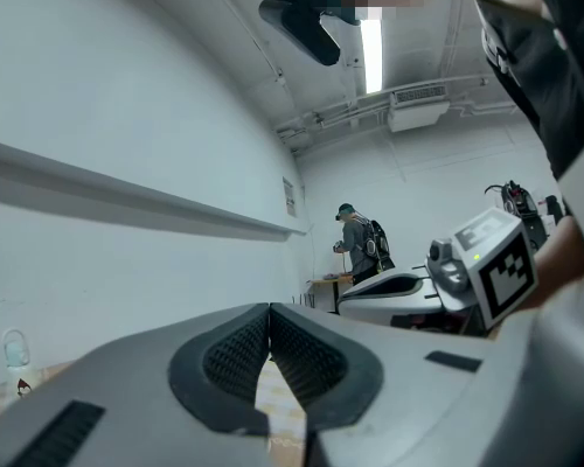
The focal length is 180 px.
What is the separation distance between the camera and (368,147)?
260.3 centimetres

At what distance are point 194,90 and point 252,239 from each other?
1348 mm

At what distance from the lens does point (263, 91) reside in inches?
67.42

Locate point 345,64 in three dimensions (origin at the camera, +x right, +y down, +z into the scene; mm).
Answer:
(700, -1931, 1522)

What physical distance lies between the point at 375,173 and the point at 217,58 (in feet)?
8.466

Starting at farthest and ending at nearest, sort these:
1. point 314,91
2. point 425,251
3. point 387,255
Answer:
point 425,251 → point 314,91 → point 387,255

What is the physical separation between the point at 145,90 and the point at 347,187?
8.831 feet

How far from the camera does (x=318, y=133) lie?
2.752 metres

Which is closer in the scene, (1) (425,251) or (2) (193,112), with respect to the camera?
(2) (193,112)

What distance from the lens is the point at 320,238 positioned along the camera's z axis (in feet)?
9.092

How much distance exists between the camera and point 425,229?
2279mm

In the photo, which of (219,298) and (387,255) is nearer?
(219,298)

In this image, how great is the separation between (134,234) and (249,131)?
1.477 m

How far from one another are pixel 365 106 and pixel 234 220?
98.51 inches

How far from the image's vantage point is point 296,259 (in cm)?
243.5

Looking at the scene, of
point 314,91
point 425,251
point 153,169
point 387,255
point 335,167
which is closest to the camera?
point 153,169

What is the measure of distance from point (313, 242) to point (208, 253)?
192.3 centimetres

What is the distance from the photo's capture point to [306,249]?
2718 mm

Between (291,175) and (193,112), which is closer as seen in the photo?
(193,112)

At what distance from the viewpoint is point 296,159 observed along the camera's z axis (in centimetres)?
301.1

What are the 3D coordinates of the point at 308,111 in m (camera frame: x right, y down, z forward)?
(0.296, -1.772, 2.242)

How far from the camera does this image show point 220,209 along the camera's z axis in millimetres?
1075

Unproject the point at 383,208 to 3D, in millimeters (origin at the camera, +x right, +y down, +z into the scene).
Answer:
(1359, -348, 2496)
